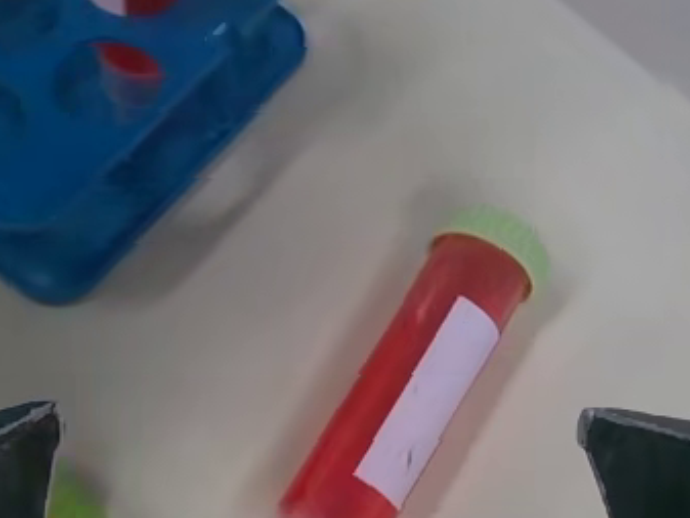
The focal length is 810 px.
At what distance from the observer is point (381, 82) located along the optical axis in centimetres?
29.1

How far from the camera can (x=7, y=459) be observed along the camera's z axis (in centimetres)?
7.8

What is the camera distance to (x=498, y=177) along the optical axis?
0.925ft

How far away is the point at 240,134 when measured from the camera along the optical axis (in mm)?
271

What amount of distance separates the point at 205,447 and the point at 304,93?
0.416 feet

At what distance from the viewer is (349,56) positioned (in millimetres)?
293

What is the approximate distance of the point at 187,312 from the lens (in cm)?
24.2

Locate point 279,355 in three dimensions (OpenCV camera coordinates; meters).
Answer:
(-0.020, 0.029, 0.241)

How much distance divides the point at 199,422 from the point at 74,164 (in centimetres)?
8.0

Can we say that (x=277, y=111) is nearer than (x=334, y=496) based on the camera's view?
No

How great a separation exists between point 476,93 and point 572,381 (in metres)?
0.107

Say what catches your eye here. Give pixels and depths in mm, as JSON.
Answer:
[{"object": "loose red tube", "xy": [406, 402], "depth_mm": 221}]

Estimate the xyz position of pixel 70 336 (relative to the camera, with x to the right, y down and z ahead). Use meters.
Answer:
(-0.080, 0.023, 0.230)

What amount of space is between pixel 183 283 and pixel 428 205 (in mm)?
85

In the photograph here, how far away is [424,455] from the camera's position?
221 millimetres

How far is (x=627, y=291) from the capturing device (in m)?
0.272
